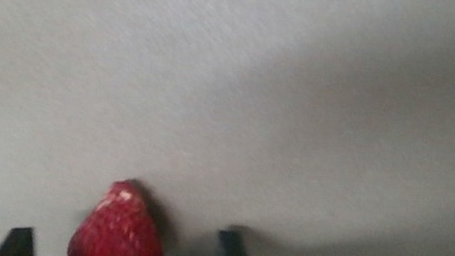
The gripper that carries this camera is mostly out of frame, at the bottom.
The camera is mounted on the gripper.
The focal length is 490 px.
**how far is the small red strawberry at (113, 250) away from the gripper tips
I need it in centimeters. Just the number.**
1.6

